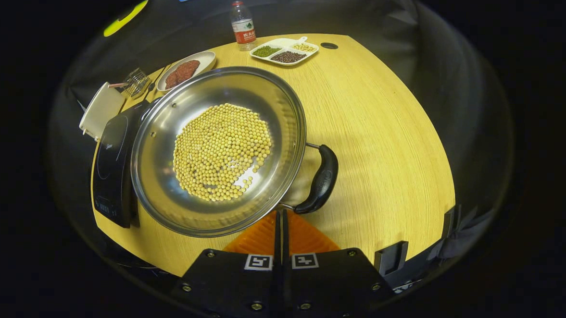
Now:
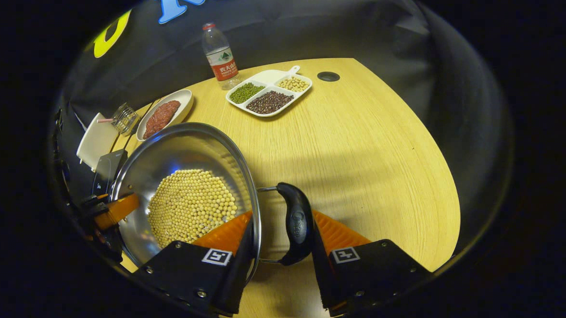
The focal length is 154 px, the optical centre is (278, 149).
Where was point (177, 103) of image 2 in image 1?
[197, 62]
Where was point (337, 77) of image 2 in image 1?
[336, 46]
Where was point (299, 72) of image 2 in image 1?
[307, 41]
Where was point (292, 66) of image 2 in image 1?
[300, 36]
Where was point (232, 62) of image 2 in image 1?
[253, 30]
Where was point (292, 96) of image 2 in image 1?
[305, 54]
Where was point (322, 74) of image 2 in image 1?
[324, 44]
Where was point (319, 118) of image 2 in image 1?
[326, 69]
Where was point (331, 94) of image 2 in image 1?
[333, 57]
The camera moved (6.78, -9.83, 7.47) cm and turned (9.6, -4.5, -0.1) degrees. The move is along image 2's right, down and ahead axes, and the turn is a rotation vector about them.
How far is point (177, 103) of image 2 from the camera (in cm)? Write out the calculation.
Match in image 1: (197, 62)
Lens distortion: too large to triangulate
Depth: about 35.8 cm
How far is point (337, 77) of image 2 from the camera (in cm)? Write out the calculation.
Match in image 1: (336, 46)
Lens distortion: too large to triangulate
Depth: about 31.0 cm
